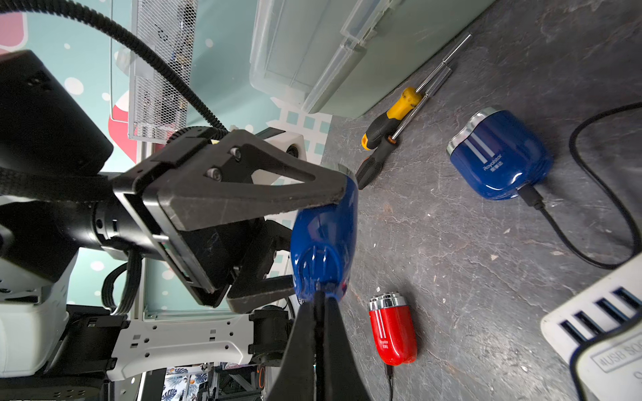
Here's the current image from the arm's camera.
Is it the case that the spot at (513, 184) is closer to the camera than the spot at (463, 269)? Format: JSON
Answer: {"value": true}
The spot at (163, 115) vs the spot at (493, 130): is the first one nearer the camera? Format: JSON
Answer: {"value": false}
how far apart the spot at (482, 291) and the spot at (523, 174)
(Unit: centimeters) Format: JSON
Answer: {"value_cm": 10.3}
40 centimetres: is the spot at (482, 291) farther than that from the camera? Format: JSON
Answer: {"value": false}
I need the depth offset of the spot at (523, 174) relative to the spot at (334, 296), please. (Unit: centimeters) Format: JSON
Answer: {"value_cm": 6.6}
